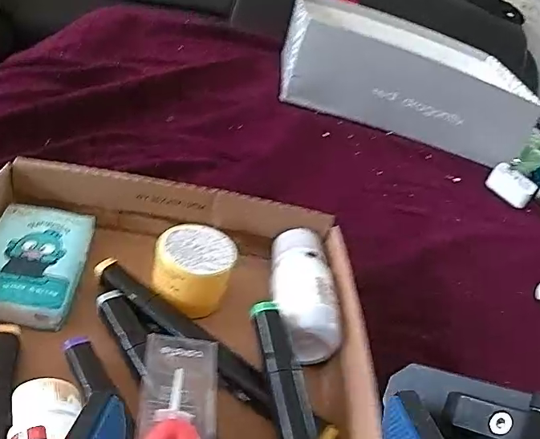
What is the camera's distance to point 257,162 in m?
0.39

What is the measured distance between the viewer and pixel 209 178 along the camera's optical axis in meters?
0.35

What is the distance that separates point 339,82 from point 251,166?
16.4 cm

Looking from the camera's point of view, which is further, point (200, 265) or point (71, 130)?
point (71, 130)

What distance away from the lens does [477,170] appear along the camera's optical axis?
513mm

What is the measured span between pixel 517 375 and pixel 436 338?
0.07 metres

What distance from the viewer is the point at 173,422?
0.540 feet

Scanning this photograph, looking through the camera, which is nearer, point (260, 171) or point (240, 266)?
point (240, 266)

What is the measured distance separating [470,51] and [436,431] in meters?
0.64

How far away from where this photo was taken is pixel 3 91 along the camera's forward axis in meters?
0.36

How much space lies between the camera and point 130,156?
351mm

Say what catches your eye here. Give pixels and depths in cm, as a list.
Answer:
- maroon cloth (103, 95): 38.4 cm
- cardboard tray (352, 296): 24.5 cm

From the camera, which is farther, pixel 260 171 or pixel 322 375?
pixel 260 171

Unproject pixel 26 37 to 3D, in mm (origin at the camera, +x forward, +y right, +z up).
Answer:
(1291, -723, 572)

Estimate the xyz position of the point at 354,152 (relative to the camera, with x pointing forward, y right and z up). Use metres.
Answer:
(0.454, 0.079, 0.063)

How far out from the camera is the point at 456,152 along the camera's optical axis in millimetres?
517

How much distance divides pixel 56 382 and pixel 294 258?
142 millimetres

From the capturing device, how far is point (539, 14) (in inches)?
60.68
